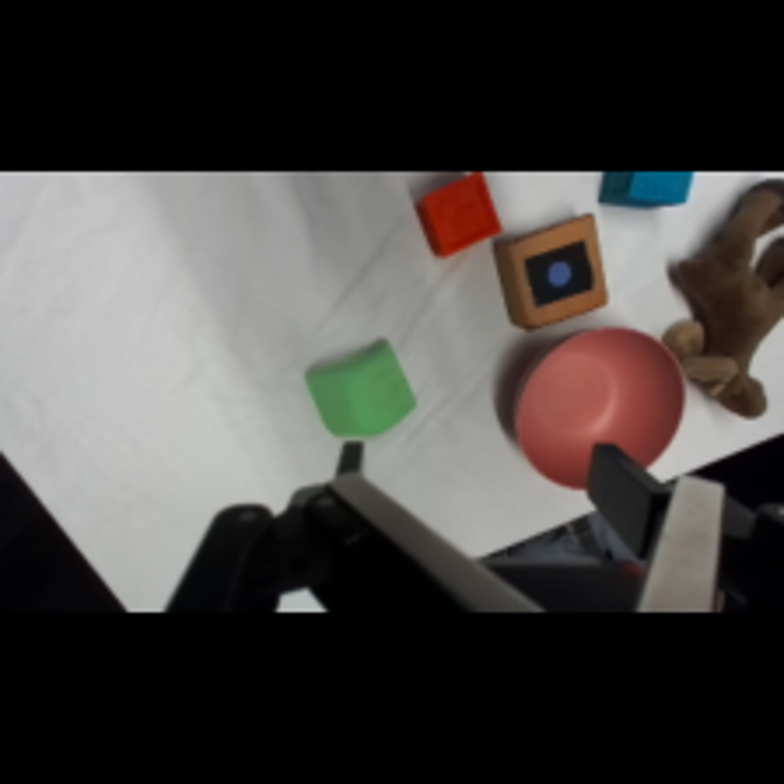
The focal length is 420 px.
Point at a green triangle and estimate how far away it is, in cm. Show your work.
Position in the image: (362, 390)
Endpoints: (319, 413), (404, 371)
Apparent size = √((404 − 319)² + (413 − 371)²) = 95 px
Real size ≈ 10.1 cm
Distance = focal length × real size ÷ apparent size = 420 × 10.1 ÷ 95 = 44.7 cm
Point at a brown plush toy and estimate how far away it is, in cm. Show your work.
Position in the image: (733, 299)
Endpoints: (715, 400), (735, 202)
Apparent size = √((735 − 715)² + (400 − 202)²) = 199 px
Real size ≈ 20.9 cm
Distance = focal length × real size ÷ apparent size = 420 × 20.9 ÷ 199 = 44.1 cm
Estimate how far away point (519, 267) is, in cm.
40.7
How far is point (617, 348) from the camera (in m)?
0.445
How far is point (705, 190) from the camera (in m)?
0.435
